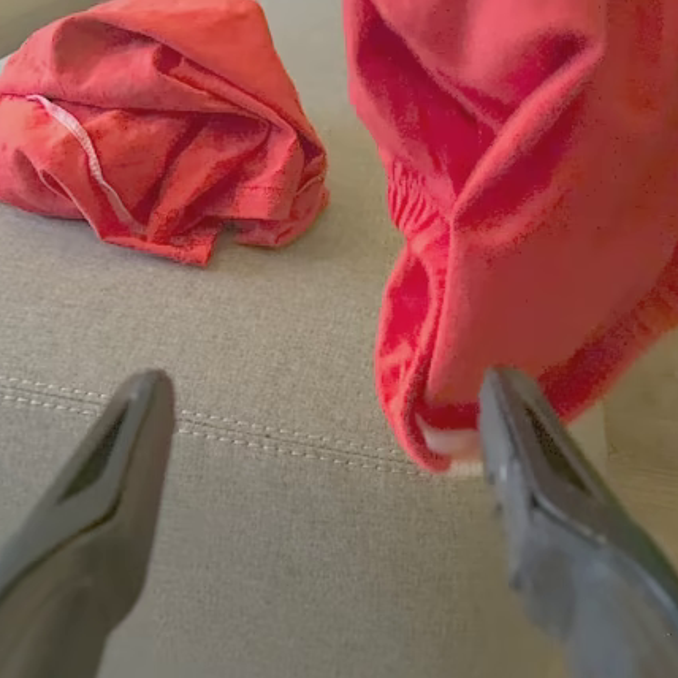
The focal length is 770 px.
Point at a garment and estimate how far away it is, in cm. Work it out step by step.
Pixel: (141, 132)
Endpoints: (109, 2), (181, 260)
Size in the image = √((181 − 109)² + (260 − 2)²) = 268 px
Physical size ≈ 13.4 cm
Depth = focal length × physical size ÷ size in the image = 770 × 13.4 ÷ 268 = 38.5 cm
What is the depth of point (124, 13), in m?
0.38
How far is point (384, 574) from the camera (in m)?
0.37
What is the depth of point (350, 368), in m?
0.38
